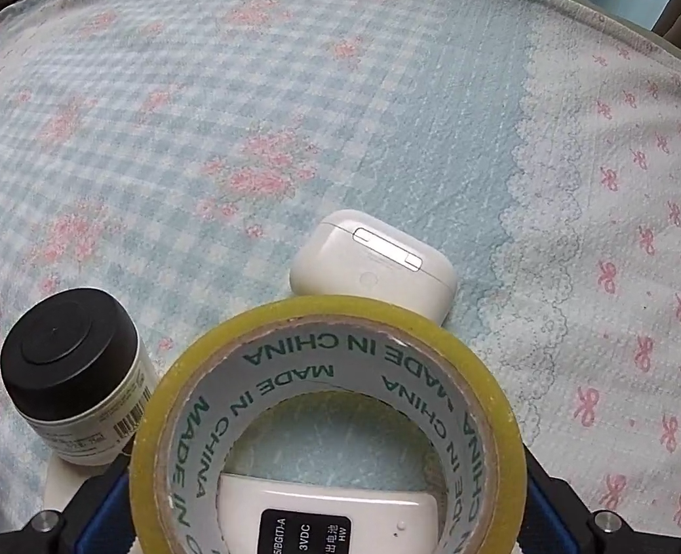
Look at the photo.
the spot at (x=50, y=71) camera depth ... 0.25 meters
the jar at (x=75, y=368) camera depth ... 0.10 meters
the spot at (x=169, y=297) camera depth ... 0.16 meters
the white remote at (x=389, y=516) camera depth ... 0.11 meters
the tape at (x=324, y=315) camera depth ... 0.11 meters
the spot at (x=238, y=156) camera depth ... 0.19 meters
